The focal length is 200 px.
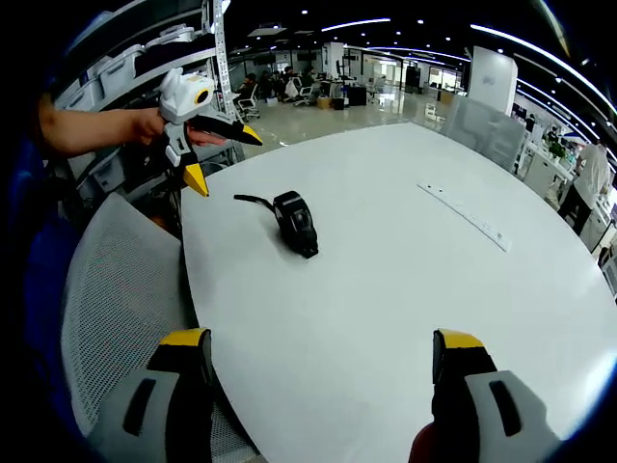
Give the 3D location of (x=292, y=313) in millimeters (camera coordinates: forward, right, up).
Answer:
(274, -33, -109)

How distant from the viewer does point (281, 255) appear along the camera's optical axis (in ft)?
1.143

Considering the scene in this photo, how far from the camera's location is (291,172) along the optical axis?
54.5cm

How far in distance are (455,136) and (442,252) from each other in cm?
91.1

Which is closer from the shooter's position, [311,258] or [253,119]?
[311,258]

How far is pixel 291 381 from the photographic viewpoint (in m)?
0.208

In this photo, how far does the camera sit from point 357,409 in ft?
0.582

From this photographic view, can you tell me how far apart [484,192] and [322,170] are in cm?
51.2

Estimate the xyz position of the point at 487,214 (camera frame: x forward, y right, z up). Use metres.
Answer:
(0.396, 0.449, 0.058)

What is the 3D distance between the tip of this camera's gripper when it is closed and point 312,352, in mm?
140

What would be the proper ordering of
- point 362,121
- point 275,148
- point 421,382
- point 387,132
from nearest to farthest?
point 421,382
point 387,132
point 275,148
point 362,121

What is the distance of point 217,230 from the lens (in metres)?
0.403

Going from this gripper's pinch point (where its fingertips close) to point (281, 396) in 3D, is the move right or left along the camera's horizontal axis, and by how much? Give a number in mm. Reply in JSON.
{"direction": "left", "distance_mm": 46}

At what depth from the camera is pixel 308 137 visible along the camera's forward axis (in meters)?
2.824

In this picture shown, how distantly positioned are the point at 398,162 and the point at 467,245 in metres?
0.342

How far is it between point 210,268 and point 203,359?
300mm

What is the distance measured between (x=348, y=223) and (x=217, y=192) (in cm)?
36.6

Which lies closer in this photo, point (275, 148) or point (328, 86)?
point (275, 148)

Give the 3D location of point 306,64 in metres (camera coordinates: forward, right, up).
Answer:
(4.379, -0.295, 5.021)

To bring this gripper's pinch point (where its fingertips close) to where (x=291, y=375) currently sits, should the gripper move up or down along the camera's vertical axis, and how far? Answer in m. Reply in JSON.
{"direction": "down", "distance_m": 0.113}

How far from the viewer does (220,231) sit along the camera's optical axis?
1.304 ft

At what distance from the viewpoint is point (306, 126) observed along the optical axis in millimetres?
3210

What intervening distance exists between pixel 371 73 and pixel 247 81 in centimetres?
343.7

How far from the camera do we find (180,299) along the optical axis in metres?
0.301

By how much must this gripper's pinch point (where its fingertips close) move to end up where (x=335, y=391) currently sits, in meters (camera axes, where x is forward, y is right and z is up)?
(0.072, 0.019, -0.127)

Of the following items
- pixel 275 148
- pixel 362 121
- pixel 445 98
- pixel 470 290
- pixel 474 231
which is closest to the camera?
pixel 470 290

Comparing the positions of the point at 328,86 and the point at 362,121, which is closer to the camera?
the point at 362,121
